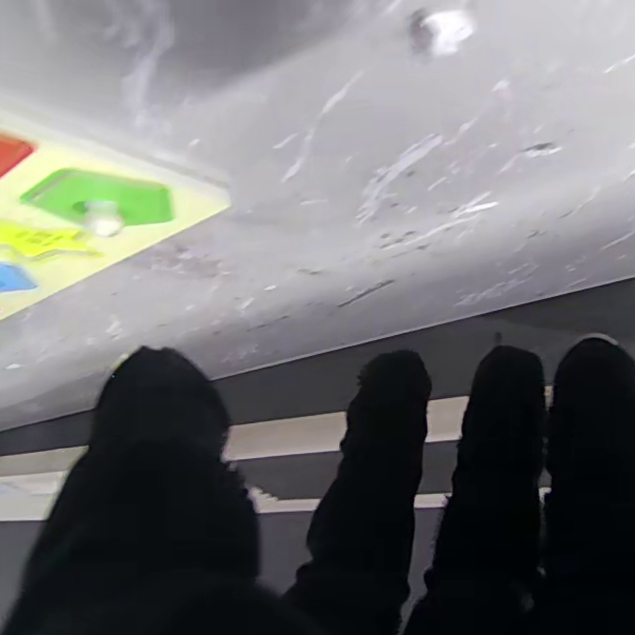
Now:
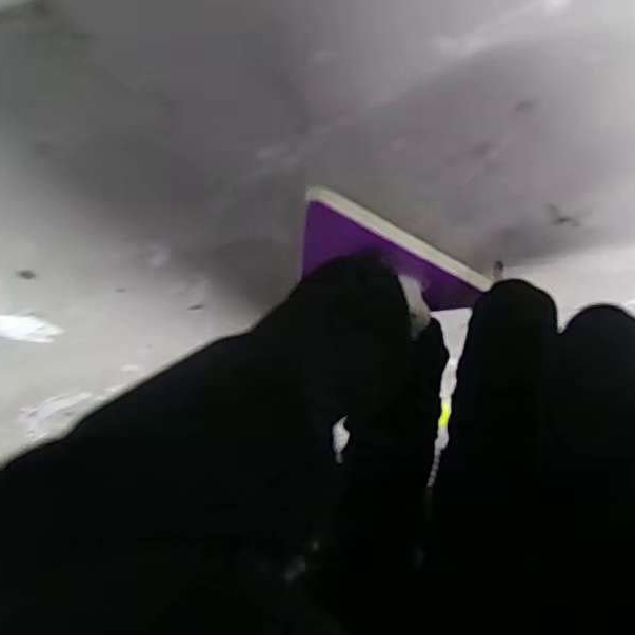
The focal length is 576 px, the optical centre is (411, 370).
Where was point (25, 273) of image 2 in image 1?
out of view
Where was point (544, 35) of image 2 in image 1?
out of view
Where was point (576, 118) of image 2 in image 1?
out of view
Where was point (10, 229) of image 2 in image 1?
out of view
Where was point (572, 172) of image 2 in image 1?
out of view
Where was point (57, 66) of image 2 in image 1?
out of view
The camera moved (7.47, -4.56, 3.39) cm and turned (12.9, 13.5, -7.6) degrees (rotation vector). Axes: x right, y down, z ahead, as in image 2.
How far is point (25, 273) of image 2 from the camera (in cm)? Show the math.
Same point in image 1: out of view, so can't triangulate
Estimated depth ≈ 11.5 cm
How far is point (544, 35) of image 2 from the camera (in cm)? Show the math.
Same point in image 1: out of view, so can't triangulate
Estimated depth ≈ 7.0 cm
